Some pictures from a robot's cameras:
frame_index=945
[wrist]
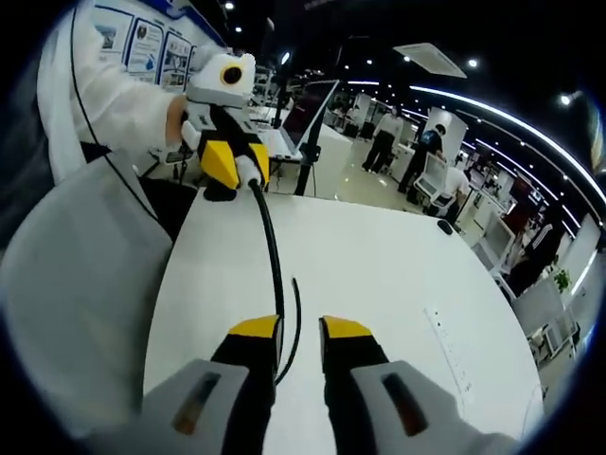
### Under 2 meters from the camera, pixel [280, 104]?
Yep

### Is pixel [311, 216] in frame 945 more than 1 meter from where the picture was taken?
Nope

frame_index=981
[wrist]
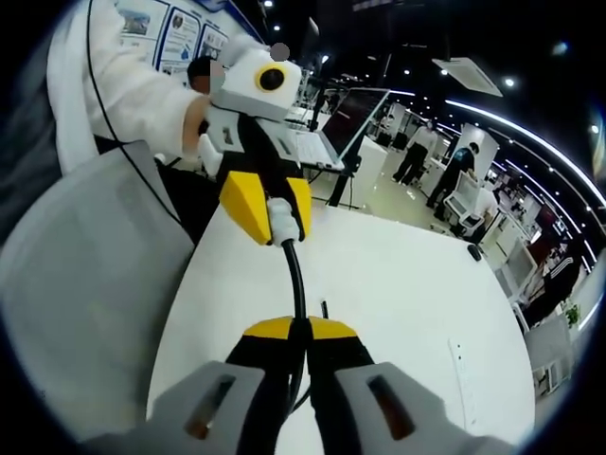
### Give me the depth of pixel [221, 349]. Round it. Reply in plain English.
About 0.2 meters from the camera.

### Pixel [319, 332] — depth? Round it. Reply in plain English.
Around 0.1 meters.

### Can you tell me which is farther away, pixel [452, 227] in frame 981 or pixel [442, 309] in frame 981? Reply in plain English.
Pixel [452, 227] in frame 981, it's more distant.

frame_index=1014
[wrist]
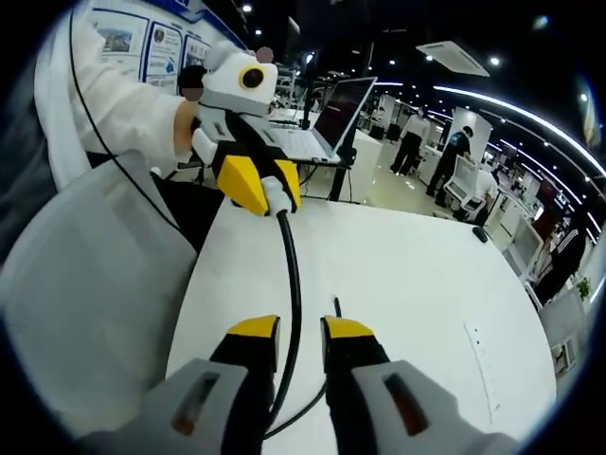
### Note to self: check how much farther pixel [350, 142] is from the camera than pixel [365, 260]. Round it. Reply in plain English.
It's 0.2 meters deeper.

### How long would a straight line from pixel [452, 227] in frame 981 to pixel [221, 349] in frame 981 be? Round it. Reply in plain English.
Somewhere around 3.3 meters.

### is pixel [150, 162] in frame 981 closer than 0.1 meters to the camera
Nope

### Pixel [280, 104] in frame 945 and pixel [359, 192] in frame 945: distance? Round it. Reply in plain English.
1.9 meters or so.

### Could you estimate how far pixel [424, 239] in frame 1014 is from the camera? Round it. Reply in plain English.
About 0.5 meters from the camera.

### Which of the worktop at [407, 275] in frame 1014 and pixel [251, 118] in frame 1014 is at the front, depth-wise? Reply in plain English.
It's pixel [251, 118] in frame 1014.

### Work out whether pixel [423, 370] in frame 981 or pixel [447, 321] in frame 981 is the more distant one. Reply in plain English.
It's pixel [447, 321] in frame 981.

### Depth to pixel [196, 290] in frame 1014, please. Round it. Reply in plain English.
The depth is 0.3 meters.

